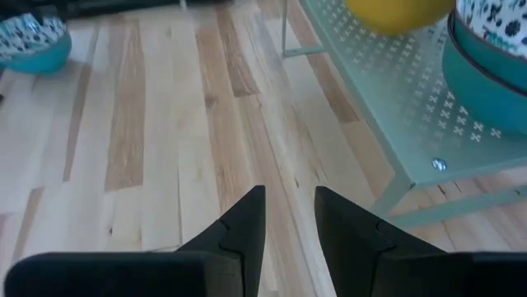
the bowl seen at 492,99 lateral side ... right
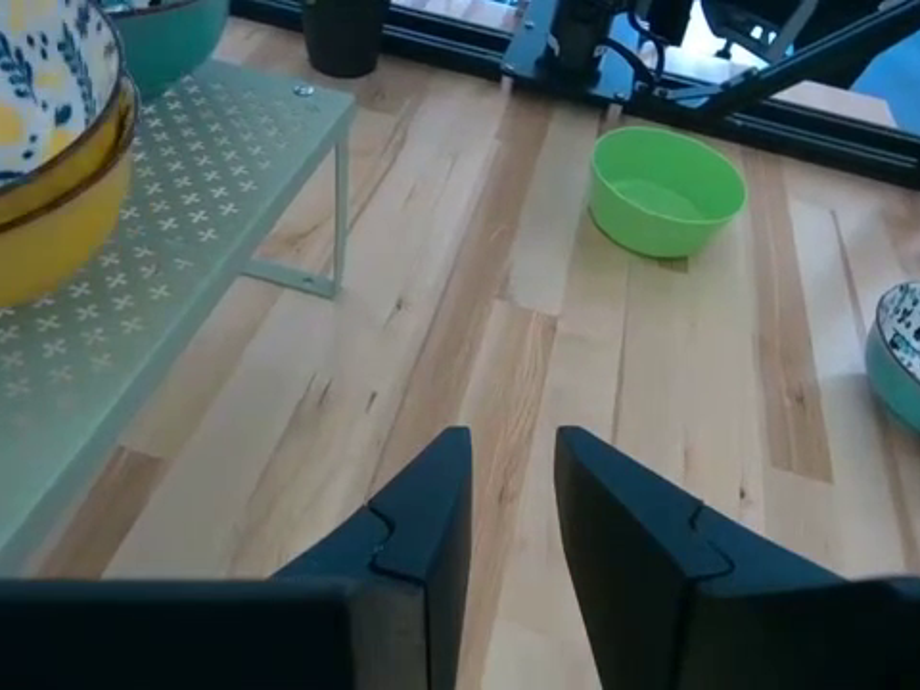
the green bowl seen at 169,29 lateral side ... left
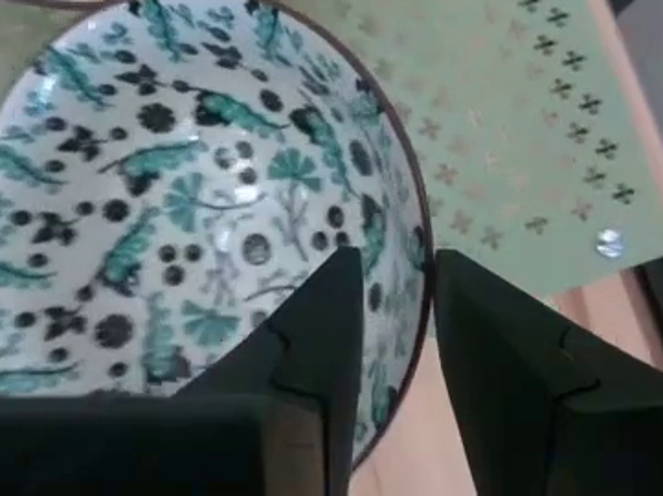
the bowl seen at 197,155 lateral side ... left
